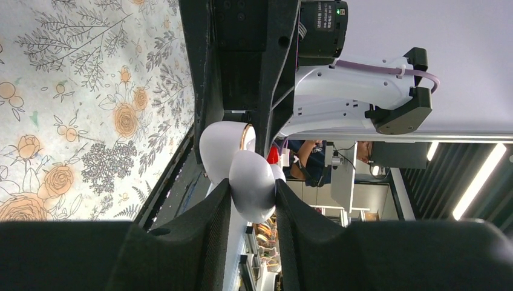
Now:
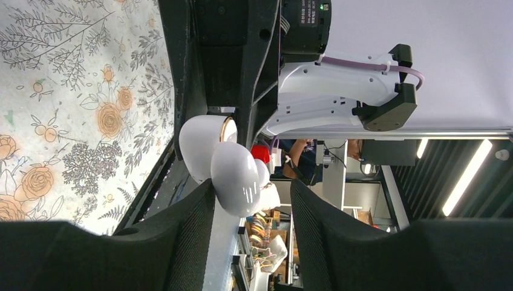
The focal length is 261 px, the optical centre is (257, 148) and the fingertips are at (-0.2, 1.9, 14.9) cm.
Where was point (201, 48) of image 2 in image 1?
[219, 53]
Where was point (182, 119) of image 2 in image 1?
[202, 124]
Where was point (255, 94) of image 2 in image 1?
[273, 100]
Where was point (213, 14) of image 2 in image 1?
[233, 20]
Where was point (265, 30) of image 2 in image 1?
[284, 37]
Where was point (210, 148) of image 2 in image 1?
[230, 154]
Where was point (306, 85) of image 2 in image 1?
[319, 88]
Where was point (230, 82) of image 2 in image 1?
[247, 87]
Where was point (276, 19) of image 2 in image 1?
[295, 26]
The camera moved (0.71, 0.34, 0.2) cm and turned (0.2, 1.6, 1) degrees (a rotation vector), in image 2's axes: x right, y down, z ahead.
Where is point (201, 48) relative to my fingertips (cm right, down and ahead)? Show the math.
Same point in image 1: (219, 53)
Lens distortion: small
With the camera's turn undone = (219, 53) rotated by (-0.2, -1.6, -1) degrees = (210, 54)
Disparity in x = 210 − 201 = 9 px, too small to triangulate
Depth ≈ 19.1 cm
Right of the camera = (x − centre x) × depth / focal length = (201 − 257) × 19.1 / 261 = -4.1 cm
Down from the camera = (y − centre y) × depth / focal length = (48 − 148) × 19.1 / 261 = -7.3 cm
From the fingertips = (right, down, depth) − fingertips = (-4.1, -7.3, 19.1) − (-0.2, 1.9, 14.9) = (-3.9, -9.2, 4.2) cm
Would closing now pinch that exact spot? no
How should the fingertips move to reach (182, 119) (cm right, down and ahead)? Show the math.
Same point in image 1: (202, 124)
Lens distortion: small
With the camera's turn undone = (202, 124) rotated by (-0.2, -1.6, -1) degrees = (194, 126)
Disparity in x = 194 − 182 = 12 px
Pixels from centre = 194 − 257 = -63 px
Depth = (focal length × move right − pixels from centre × move ahead) / disparity = (261 × 0.71 − (-63) × 0.2) / 12 = (185.31 − (-12.6)) / 12 = 197.91 / 12 = 16.5 cm
Right of the camera = (x − centre x) × depth / focal length = (182 − 257) × 16.5 / 261 = -4.7 cm
Down from the camera = (y − centre y) × depth / focal length = (119 − 148) × 16.5 / 261 = -1.8 cm
From the fingertips = (right, down, depth) − fingertips = (-4.7, -1.8, 16.5) − (-0.2, 1.9, 14.9) = (-4.5, -3.7, 1.6) cm
Would closing now pinch that exact spot? no
